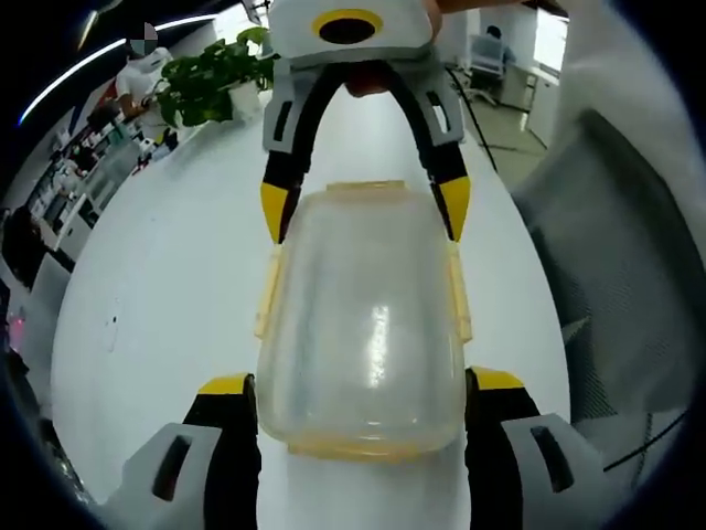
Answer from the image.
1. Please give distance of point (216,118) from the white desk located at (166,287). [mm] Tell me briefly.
Best guess: 477 mm.
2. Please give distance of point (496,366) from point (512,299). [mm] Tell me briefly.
Best guess: 66 mm.
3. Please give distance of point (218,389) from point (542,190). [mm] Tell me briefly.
Best guess: 366 mm.
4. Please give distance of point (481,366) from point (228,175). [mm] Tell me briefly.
Best guess: 447 mm.
